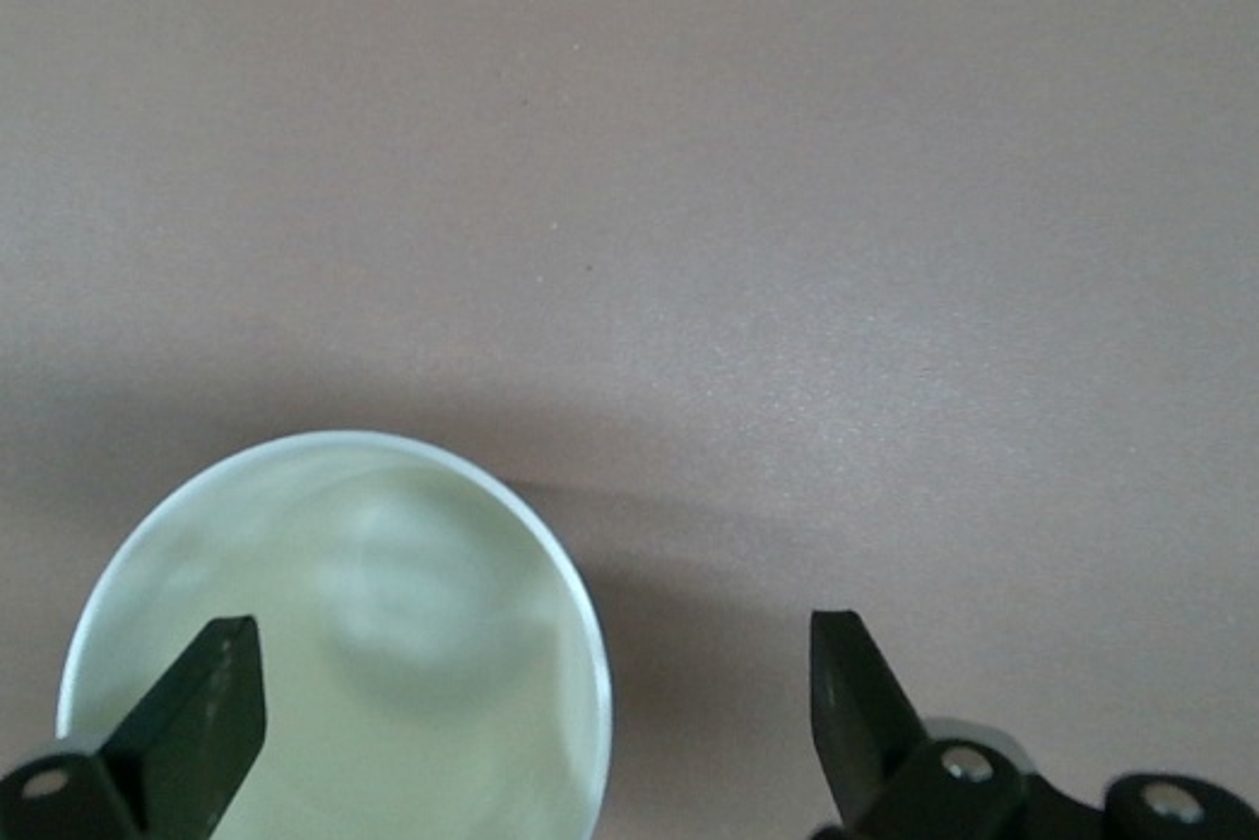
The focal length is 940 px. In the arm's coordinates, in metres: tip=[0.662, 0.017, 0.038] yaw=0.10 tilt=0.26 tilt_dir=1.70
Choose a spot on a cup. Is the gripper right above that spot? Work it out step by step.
Cup: pixel (439, 704)
Going straight down, the gripper lands at: (548, 589)
Error right in the image ≈ -0.023 m
Error up in the image ≈ -0.024 m
Image right, in the arm's axes = (cos(yaw), sin(yaw)) = (cos(0.10), sin(0.10)) = (0.995, 0.100)
Image up, in the arm's axes = (-sin(yaw), cos(yaw)) = (-0.100, 0.995)
Move = error right * image right + error up * image up = -0.023 * (0.995, 0.100) + (-0.024) * (-0.100, 0.995) = (-0.020, -0.026) m
Goal = tip + move = (0.662, 0.017) + (-0.020, -0.026) = (0.642, -0.009) m
Distance to move = sqrt((-0.020)^2 + (-0.026)^2) = 0.033 m
Lined up (within 0.02 m)? 0.033 >= 0.02, so no
